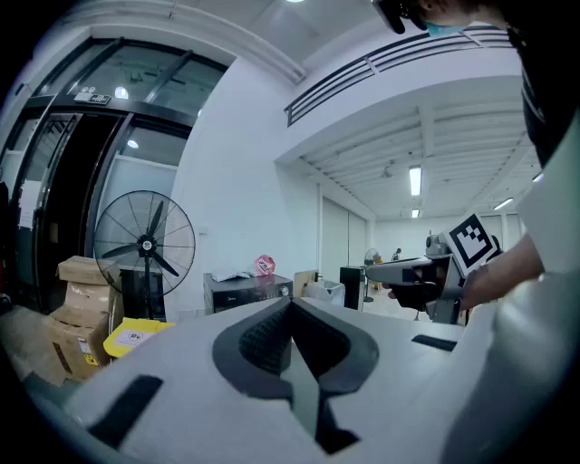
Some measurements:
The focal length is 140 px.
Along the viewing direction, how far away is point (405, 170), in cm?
Around 206.4 centimeters.

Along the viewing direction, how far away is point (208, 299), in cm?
Around 76.9 centimeters.

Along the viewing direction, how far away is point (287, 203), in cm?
Around 213.0 centimeters.

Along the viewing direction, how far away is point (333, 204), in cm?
Around 343.1 centimeters.

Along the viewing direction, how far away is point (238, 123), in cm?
Around 157.0 centimeters.

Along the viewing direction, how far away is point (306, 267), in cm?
Around 234.0 centimeters.

